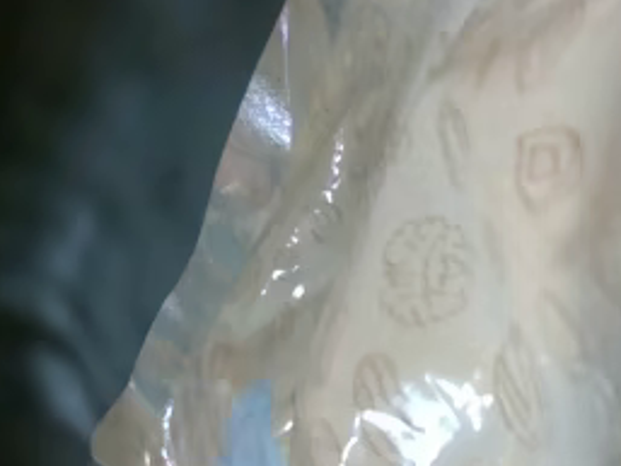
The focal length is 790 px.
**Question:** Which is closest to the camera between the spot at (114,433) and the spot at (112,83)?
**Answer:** the spot at (112,83)

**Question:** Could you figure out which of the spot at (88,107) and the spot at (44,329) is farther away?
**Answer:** the spot at (44,329)

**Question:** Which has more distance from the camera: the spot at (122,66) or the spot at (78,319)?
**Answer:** the spot at (78,319)

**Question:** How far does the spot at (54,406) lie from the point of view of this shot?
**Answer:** 170 millimeters

